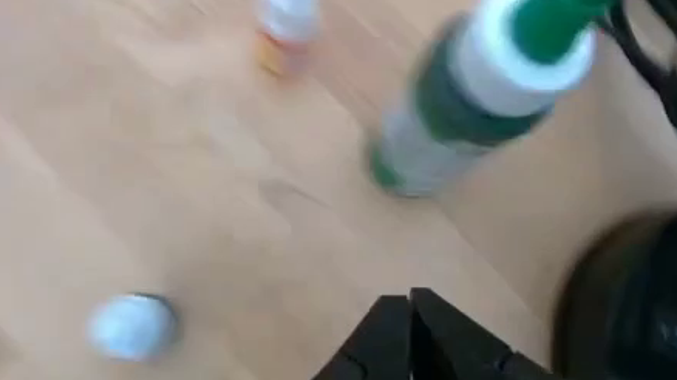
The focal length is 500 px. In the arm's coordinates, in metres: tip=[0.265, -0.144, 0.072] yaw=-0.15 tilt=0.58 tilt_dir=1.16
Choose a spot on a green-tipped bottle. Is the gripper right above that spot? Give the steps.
Green-tipped bottle: at (472, 96)
Going straight down, the gripper lands at: (354, 311)
Gap right in the picture ≈ 0.016 m
Gap up in the picture ≈ 0.050 m
Picture right, in the arm's axes = (cos(yaw), sin(yaw)) = (cos(-0.15), sin(-0.15)) = (0.989, -0.149)
Picture up, in the arm's axes = (-sin(yaw), cos(yaw)) = (0.149, 0.989)
Move = gap right × picture right + gap up × picture up = 0.016 × (0.989, -0.149) + 0.050 × (0.149, 0.989) = (0.023, 0.047) m
Target = tip + move = (0.265, -0.144) + (0.023, 0.047) = (0.288, -0.097) m
Length of the move = √(0.023² + 0.047²) = 0.052 m
Lined up (within 0.02 m)? 0.052 ≥ 0.02, so no
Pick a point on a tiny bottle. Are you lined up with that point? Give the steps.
Tiny bottle: at (135, 325)
Going straight down, the gripper lands at: (354, 311)
Gap right in the picture ≈ -0.065 m
Gap up in the picture ≈ -0.005 m
Picture right, in the arm's axes = (cos(yaw), sin(yaw)) = (cos(-0.15), sin(-0.15)) = (0.989, -0.149)
Picture up, in the arm's axes = (-sin(yaw), cos(yaw)) = (0.149, 0.989)
Move = gap right × picture right + gap up × picture up = -0.065 × (0.989, -0.149) + (-0.005) × (0.149, 0.989) = (-0.065, 0.005) m
Target = tip + move = (0.265, -0.144) + (-0.065, 0.005) = (0.200, -0.139) m
Length of the move = √((-0.065)² + 0.005²) = 0.065 m
Lined up (within 0.02 m)? 0.065 ≥ 0.02, so no
